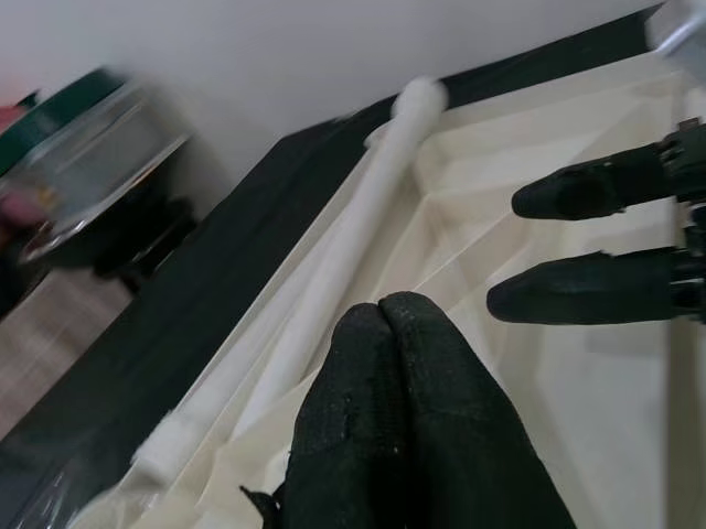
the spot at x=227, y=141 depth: 38.1 in
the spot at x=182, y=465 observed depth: 11.4 in
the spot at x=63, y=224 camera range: 36.0 in
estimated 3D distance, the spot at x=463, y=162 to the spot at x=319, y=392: 17.4 in
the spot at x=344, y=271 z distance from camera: 14.9 in
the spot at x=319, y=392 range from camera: 2.7 in
